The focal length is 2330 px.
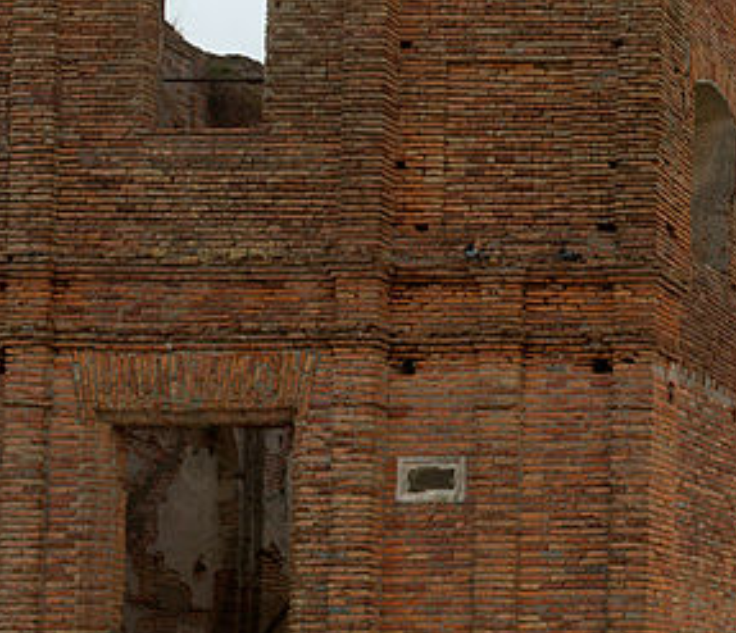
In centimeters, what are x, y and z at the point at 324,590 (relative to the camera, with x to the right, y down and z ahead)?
(-33, 203, 1740)

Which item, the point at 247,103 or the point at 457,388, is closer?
the point at 457,388

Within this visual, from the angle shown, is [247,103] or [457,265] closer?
[457,265]

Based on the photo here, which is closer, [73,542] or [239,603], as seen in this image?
[73,542]

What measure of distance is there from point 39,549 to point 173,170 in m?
3.04

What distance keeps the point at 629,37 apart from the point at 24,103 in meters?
4.67

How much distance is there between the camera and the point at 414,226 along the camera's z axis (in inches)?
702

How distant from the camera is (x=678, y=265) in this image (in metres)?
18.4

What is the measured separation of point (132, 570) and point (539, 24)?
7632 mm

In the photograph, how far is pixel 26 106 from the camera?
697 inches

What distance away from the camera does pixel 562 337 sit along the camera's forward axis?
17784 mm

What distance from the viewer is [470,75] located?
18.0 metres

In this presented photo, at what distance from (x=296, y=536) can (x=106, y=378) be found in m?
1.87

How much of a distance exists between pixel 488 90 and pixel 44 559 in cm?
492

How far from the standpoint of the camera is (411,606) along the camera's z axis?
57.6ft

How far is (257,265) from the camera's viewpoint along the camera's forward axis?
17.7m

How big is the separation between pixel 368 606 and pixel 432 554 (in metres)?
0.63

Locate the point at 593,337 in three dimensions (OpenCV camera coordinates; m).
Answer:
(1.70, 0.15, 17.78)

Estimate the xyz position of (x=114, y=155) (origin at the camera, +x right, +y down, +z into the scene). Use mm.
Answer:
(-1944, -1237, 17785)

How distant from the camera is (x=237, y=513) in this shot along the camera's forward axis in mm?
23373

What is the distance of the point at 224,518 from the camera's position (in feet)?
76.6
